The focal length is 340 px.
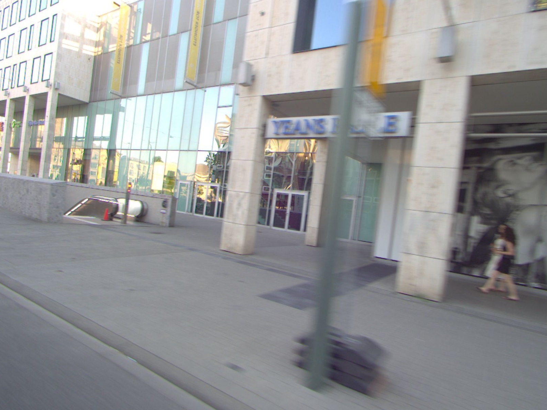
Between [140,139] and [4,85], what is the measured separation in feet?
75.0

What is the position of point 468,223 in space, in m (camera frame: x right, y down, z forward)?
(5.30, 0.49, 9.05)

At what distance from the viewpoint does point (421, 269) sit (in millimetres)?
6594

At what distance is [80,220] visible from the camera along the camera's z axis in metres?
14.0

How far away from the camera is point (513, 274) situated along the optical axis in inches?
284

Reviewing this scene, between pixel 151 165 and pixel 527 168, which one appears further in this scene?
pixel 151 165

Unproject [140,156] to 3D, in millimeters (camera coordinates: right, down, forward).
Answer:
(-11288, -3974, 29039)

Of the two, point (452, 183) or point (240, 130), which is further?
point (240, 130)

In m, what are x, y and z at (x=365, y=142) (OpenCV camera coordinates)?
(0.85, -0.55, 3.08)

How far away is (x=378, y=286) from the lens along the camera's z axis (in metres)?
7.22

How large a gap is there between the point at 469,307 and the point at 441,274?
0.77m

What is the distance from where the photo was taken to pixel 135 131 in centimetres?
2967

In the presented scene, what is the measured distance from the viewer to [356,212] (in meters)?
3.06

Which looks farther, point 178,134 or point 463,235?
point 178,134

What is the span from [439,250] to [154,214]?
1318 centimetres

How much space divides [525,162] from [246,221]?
288 inches

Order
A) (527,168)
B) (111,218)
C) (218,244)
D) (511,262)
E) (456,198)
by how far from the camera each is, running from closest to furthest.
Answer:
(456,198)
(511,262)
(527,168)
(218,244)
(111,218)

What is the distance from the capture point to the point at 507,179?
8.62m

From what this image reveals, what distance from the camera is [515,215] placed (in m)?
8.49

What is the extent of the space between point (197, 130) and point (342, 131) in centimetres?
2365

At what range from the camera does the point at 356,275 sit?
26.5ft

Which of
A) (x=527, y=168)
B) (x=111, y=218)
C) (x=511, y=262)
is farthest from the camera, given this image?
(x=111, y=218)

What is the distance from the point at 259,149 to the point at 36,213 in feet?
28.2
